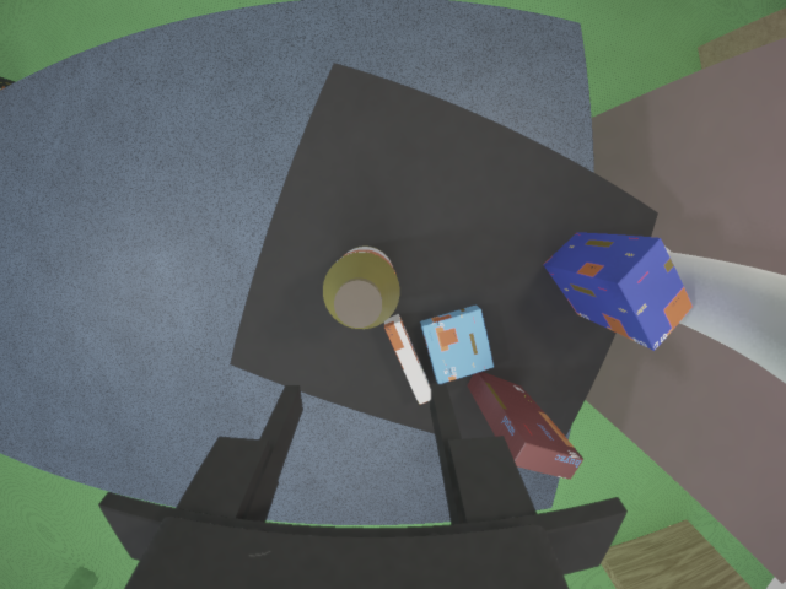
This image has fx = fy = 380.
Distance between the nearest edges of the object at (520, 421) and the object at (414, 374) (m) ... 0.042 metres
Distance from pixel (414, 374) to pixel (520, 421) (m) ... 0.118 metres
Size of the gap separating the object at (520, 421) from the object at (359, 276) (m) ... 0.131 metres
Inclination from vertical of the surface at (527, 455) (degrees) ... 89°
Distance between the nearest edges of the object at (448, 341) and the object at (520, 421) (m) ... 0.005 metres
